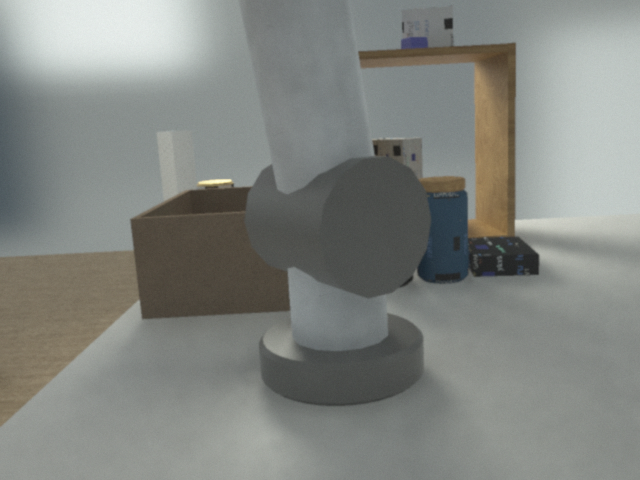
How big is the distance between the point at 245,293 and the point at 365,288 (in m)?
0.279

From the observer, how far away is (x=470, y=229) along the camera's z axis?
3.570 ft

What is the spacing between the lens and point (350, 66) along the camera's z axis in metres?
0.455

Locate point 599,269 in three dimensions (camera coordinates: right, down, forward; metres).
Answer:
(0.376, 0.040, 0.823)

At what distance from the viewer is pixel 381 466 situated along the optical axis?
389 mm

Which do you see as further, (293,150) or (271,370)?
(271,370)

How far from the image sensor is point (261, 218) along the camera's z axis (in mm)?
508

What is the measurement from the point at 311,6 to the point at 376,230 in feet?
0.552

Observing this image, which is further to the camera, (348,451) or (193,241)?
(193,241)

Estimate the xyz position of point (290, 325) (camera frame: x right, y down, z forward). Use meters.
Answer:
(-0.027, 0.079, 0.561)

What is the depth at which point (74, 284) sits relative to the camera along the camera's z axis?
4516mm

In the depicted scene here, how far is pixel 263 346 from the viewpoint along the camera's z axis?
0.515 metres

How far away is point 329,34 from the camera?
44.0 centimetres

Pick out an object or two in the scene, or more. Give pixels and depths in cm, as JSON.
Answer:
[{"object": "box", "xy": [429, 25], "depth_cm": 104.3}, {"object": "block", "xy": [414, 42], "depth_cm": 97.1}]

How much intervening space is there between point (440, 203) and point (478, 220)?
429 millimetres

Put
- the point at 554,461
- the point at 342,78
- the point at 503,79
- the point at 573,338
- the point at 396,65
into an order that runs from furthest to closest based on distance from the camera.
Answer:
the point at 396,65 > the point at 503,79 > the point at 573,338 > the point at 342,78 > the point at 554,461

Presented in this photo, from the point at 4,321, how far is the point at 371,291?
380.0 cm

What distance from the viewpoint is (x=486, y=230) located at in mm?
1071
